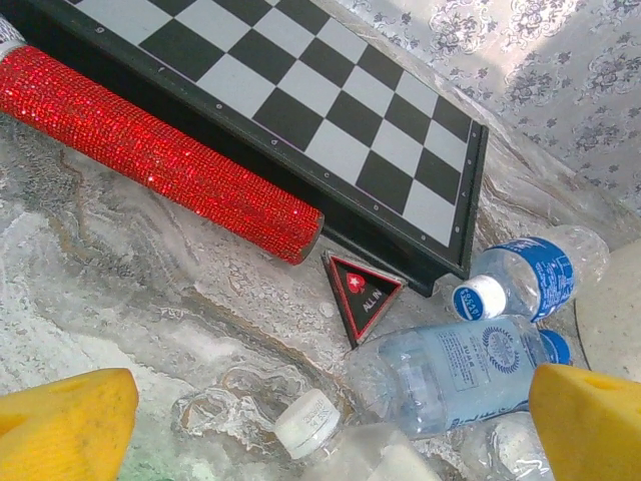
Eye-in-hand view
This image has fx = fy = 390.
**Tell me the horizontal and vertical moves to align the end effector with the red glitter stick near (160, 150). Roughly is fine.**
Left by 4 inches and up by 1 inch

**Can you tell me the distance from the gripper's fingers to the white-capped bottle near (310, 426)? Roughly is fine.**
Approx. 4 inches

**To aim at the chessboard near (300, 90), where should the TCP go, across and up or down? Roughly is fine.**
Left by 1 inch and up by 2 inches

**hand lined up w/ the small black-and-red triangular token near (361, 294) to within 2 inches?**
No

**How far should the hand move laterally to line up with the small blue-labelled bottle near (526, 281)? Roughly is fine.**
Right by 5 inches

